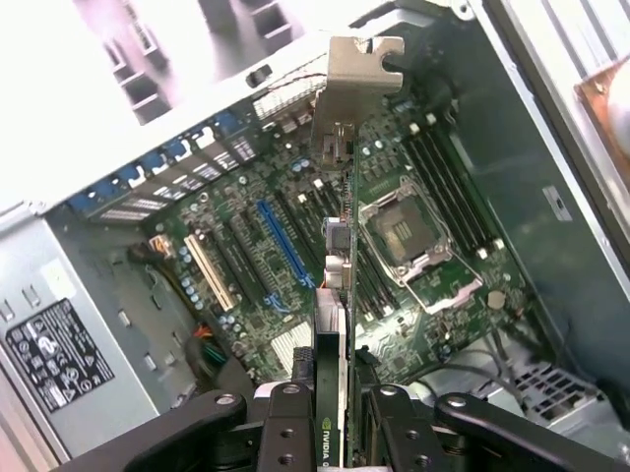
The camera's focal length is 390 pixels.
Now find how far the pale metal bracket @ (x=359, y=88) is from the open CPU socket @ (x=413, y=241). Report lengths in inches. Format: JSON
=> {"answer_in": 12.3}
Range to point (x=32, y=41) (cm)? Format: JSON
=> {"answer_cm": 41.6}
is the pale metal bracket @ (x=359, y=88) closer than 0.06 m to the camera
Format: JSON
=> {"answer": false}
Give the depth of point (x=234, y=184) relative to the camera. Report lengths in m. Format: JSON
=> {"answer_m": 0.407}
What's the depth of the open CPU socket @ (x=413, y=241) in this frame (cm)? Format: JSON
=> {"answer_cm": 41.0}
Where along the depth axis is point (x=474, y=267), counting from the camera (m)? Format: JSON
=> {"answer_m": 0.414}
